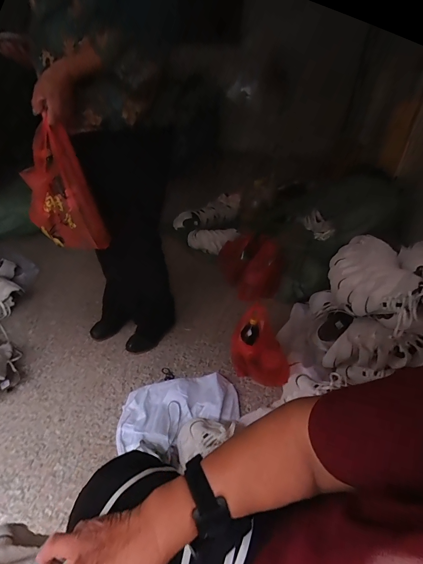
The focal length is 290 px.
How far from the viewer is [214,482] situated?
1.031 ft

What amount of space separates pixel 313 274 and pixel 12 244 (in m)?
1.86

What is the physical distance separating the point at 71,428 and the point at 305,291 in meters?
1.03

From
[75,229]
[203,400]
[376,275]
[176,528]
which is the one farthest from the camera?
[203,400]

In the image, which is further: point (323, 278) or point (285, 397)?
point (323, 278)

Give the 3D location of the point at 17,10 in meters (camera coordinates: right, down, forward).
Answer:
(-0.619, -0.868, 0.939)

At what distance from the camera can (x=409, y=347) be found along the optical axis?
2.992 feet

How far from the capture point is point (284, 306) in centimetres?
134.6

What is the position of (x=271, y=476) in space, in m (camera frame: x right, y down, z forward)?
(0.064, 0.206, 0.310)

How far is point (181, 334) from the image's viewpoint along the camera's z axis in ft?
4.02

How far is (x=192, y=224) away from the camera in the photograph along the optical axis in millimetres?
2026

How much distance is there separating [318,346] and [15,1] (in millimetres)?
1517

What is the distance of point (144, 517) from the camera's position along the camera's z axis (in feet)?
1.00

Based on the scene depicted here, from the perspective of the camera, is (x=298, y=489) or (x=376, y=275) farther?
(x=376, y=275)

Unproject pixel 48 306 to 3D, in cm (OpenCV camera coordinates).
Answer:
(-73.6, 11.1, 132.4)

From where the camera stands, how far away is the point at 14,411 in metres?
0.92

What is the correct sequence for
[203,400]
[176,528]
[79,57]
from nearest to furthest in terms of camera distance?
[176,528]
[79,57]
[203,400]

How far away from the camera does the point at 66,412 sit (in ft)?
3.03

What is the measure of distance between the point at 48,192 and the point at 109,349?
0.65 m

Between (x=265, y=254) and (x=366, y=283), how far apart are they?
517 millimetres

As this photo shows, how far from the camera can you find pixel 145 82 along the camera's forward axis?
62.4cm

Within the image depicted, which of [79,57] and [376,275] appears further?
[376,275]

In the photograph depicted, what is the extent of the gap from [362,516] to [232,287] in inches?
45.61
